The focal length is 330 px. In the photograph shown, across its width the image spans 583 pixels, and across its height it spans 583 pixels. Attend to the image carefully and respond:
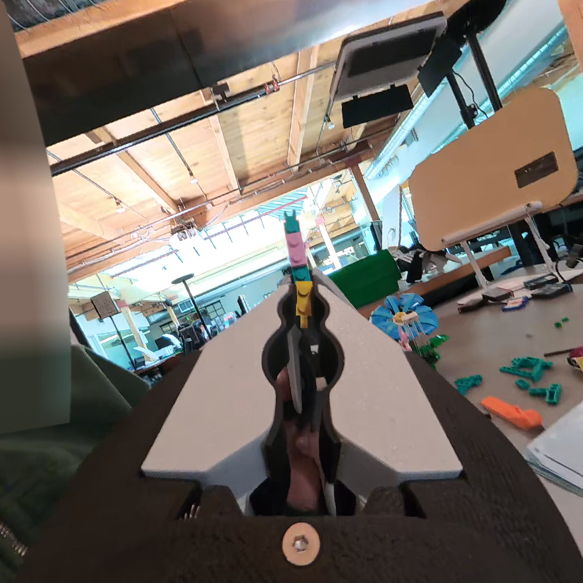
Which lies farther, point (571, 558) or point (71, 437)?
point (71, 437)

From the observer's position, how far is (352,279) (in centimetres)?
97.8

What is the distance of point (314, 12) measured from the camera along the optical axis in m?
2.354

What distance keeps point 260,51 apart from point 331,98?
1694 mm

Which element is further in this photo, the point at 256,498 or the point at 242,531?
the point at 256,498

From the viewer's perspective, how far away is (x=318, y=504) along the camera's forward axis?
212 mm

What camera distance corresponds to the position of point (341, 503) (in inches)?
7.79

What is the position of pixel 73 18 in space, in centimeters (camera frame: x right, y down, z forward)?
(-125.9, -157.5, 212.3)

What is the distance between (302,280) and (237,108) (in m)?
4.998

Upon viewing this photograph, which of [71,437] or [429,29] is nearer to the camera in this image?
[71,437]

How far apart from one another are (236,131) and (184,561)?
18.199ft

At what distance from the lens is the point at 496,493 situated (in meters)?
0.056

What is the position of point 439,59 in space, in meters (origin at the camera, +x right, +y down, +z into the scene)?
(0.403, -0.613, 0.915)

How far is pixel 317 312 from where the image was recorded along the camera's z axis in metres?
0.124

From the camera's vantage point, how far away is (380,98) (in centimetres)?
103.6

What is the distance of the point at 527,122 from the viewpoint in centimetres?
66.1

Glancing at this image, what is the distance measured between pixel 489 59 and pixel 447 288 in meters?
5.183

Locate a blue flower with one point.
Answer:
[402,318]
